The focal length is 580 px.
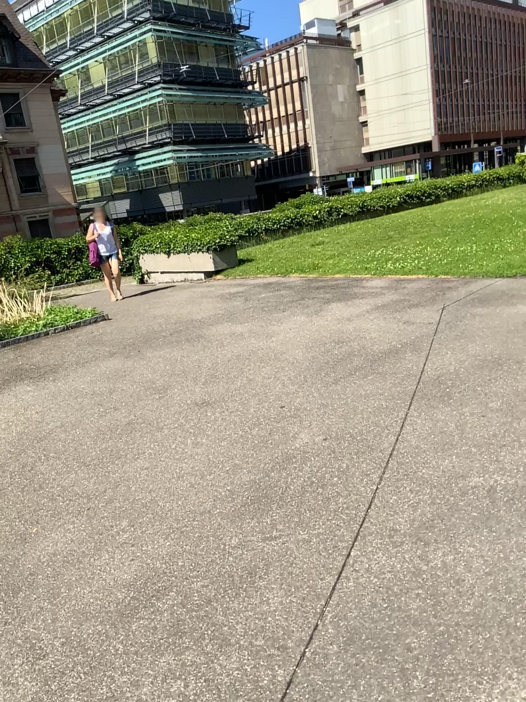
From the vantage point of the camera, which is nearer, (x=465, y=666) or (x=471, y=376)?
(x=465, y=666)

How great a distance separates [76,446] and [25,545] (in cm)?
107

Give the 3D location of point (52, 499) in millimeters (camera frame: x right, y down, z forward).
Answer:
(-1123, 833, 3115)

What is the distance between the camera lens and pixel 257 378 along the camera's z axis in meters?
4.50

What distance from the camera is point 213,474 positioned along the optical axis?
3.11 metres

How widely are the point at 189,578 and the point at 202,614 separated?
23cm

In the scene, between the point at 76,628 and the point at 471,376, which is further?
the point at 471,376

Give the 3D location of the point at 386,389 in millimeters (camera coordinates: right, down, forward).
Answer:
(835, 309, 3900)

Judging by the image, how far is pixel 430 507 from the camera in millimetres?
2488

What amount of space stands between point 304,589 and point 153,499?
1098 millimetres

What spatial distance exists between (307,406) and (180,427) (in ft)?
2.76

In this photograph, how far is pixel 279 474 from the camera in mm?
2992

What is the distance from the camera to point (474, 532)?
228 centimetres

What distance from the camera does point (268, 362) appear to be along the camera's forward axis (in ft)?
15.9

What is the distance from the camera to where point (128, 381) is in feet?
16.1

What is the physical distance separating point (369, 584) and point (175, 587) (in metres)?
0.74

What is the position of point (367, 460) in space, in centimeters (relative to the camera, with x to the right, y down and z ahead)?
(54, 60, 298)

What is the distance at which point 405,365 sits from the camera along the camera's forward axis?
431 cm

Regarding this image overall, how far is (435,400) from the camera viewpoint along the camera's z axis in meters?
3.59

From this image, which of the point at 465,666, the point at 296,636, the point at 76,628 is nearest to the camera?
the point at 465,666

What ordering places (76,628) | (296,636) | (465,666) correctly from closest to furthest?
(465,666) → (296,636) → (76,628)

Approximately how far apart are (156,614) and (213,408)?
2.01 m
